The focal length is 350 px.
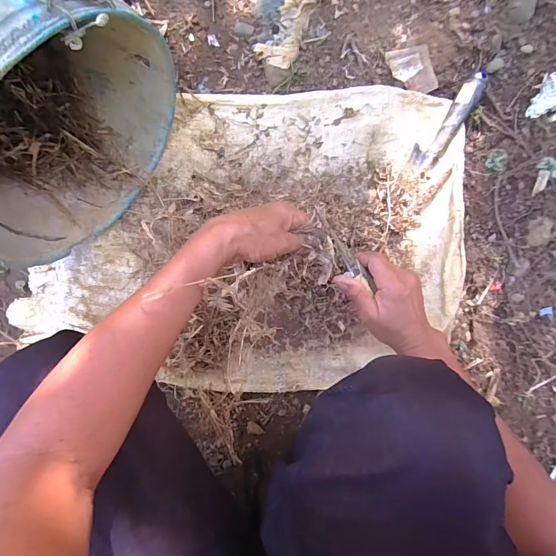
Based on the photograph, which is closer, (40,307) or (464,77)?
(40,307)

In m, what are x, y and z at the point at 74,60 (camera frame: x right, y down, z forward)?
(-0.285, -0.305, 0.469)

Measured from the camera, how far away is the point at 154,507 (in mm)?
297

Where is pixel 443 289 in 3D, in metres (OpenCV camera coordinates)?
(0.249, 0.017, 0.552)

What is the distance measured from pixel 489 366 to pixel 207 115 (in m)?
0.607

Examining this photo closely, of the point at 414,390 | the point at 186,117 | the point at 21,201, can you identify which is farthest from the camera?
the point at 186,117

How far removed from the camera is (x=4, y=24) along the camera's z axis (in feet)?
0.786

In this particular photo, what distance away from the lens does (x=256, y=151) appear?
0.547 metres

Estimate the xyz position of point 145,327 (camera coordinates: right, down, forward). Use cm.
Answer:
(-9.9, 3.7, 25.5)

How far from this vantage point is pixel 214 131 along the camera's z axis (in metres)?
0.536

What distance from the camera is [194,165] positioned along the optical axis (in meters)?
0.539

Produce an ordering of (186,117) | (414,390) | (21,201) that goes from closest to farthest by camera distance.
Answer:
(414,390), (21,201), (186,117)

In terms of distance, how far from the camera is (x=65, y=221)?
0.476 m

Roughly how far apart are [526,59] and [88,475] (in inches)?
30.33

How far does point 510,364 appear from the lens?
609mm

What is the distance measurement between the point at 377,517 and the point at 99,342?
0.221m

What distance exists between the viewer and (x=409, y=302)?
0.391 m

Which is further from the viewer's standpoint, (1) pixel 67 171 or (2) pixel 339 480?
(1) pixel 67 171

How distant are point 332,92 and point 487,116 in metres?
0.249

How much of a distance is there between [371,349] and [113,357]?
16.55 inches

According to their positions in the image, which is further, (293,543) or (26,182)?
(26,182)

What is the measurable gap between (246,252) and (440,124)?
1.381ft

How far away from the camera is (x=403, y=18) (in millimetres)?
564
